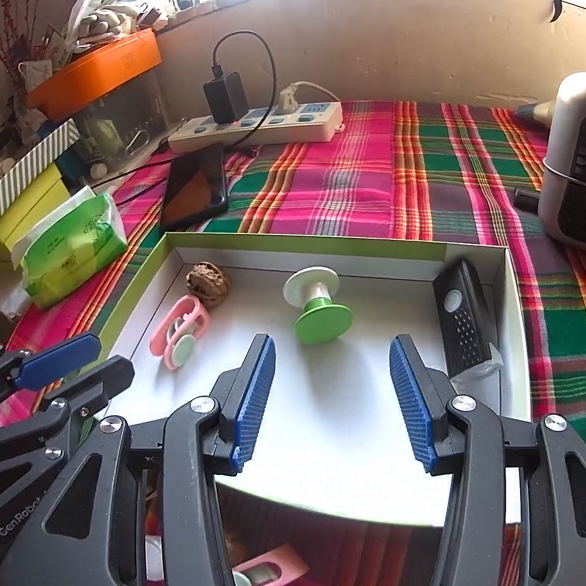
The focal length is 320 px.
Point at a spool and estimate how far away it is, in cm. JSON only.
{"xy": [310, 290], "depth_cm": 18.0}
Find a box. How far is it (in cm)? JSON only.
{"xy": [332, 445], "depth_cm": 14.2}
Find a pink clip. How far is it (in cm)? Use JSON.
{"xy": [189, 318], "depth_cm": 18.6}
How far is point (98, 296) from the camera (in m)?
0.24
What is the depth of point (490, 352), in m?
0.13
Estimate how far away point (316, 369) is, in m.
0.17
